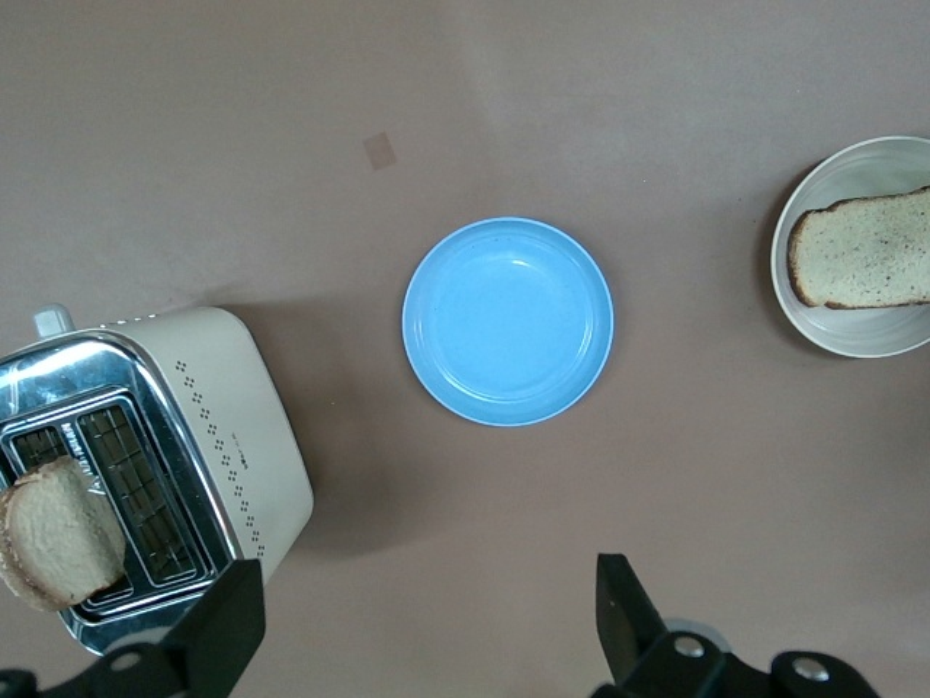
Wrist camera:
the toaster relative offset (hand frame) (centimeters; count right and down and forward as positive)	(-20.4, -0.9, 22.8)
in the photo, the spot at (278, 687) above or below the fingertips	below
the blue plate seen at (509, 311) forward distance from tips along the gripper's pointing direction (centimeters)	38.7
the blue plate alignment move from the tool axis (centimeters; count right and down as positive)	(4.8, -7.0)
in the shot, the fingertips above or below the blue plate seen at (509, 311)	below
